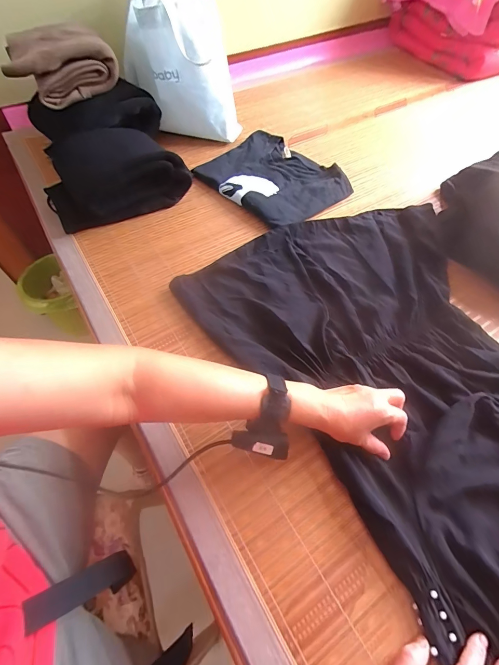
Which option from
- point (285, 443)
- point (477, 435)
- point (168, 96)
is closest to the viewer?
point (285, 443)

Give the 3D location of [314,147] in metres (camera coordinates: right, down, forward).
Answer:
(0.180, -0.516, 0.875)

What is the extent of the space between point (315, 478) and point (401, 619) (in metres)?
0.159

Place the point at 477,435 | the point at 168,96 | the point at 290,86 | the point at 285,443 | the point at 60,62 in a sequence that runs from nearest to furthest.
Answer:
the point at 285,443, the point at 477,435, the point at 60,62, the point at 168,96, the point at 290,86

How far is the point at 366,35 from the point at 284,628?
5.860 ft

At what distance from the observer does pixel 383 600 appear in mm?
372

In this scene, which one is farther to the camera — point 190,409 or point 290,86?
point 290,86

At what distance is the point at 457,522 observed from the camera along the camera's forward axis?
392 mm

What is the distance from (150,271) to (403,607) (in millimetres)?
603

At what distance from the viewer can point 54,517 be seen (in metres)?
0.492

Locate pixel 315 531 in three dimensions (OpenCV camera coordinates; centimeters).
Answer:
(8.0, 24.0, 40.4)

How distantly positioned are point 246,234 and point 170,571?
850 millimetres

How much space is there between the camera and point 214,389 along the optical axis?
13.79 inches

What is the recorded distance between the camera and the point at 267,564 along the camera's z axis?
387 millimetres

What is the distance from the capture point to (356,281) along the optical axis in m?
0.595

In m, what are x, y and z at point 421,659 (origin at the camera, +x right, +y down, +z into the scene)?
(0.170, 0.322, 0.335)

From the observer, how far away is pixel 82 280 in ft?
1.951

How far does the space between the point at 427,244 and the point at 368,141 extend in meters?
0.442

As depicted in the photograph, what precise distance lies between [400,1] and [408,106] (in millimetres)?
497

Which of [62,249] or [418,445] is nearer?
[418,445]

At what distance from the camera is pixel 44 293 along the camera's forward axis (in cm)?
121.2

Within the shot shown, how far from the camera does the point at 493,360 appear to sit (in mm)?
492
